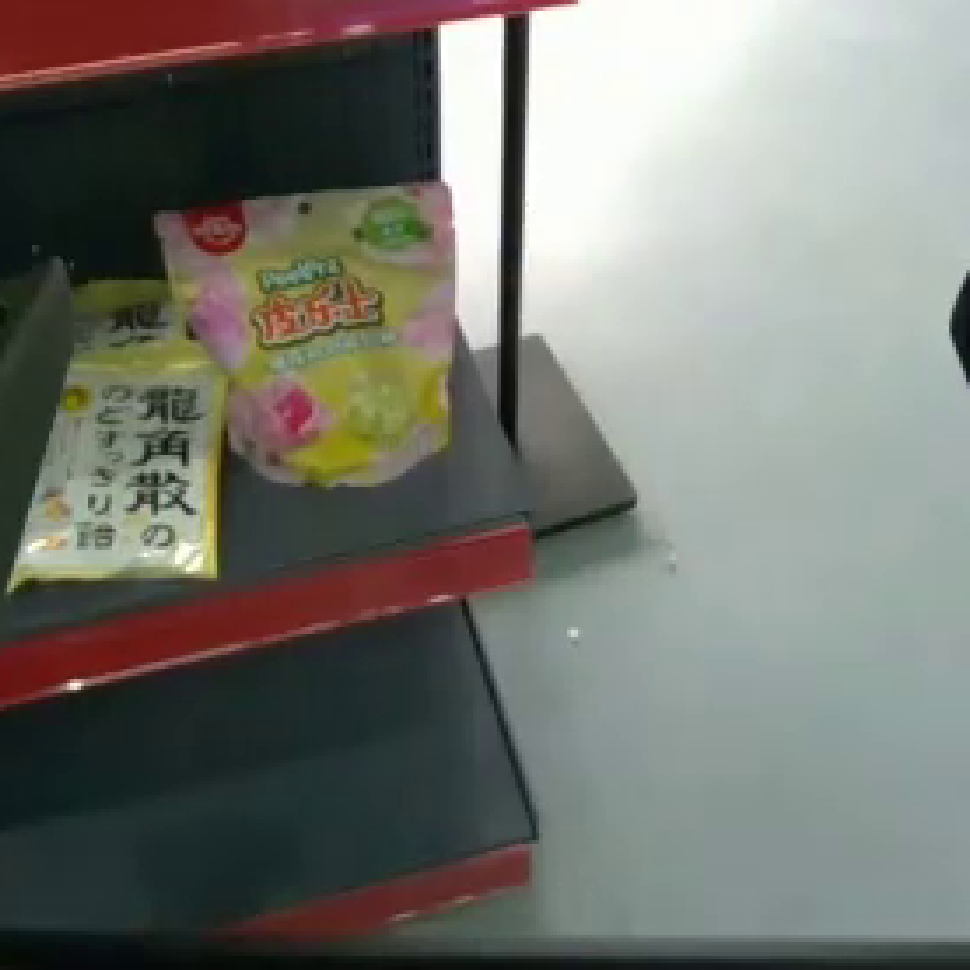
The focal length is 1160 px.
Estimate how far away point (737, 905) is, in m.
1.127
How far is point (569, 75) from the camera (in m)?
2.079
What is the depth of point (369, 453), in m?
0.752
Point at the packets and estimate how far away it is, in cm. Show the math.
Pixel: (302, 341)
Edges: (210, 351), (454, 327)
Size in pixels = √((454 − 210)² + (351 − 327)²) = 245 px
Physical size ≈ 14.9 cm
Depth = focal length × physical size / size in pixels = 1160 × 14.9 / 245 = 70.5 cm
